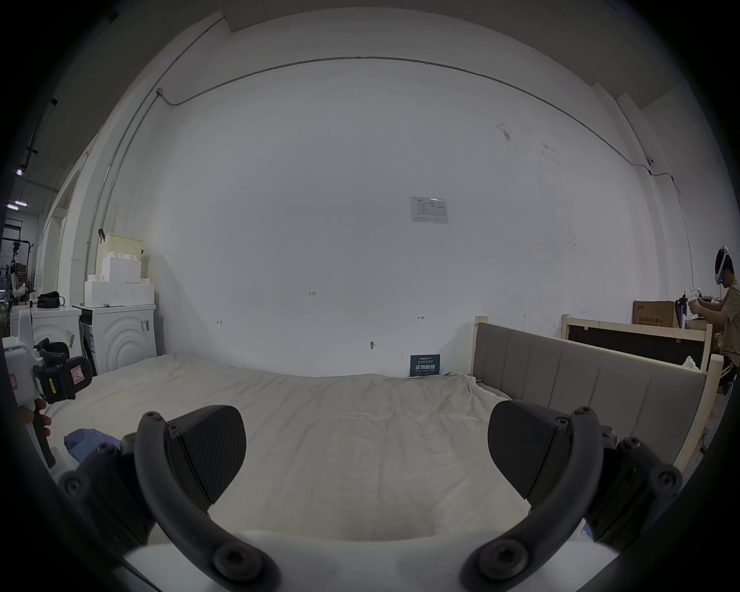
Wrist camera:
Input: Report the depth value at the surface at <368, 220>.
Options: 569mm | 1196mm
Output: 1196mm
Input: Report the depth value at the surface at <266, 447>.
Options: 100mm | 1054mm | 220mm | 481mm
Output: 481mm
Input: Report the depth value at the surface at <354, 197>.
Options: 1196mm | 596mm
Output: 1196mm
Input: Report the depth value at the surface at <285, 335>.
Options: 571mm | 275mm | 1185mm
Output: 1185mm
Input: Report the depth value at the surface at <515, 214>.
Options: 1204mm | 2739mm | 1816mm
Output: 1204mm
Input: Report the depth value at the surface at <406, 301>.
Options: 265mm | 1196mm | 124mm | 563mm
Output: 1196mm
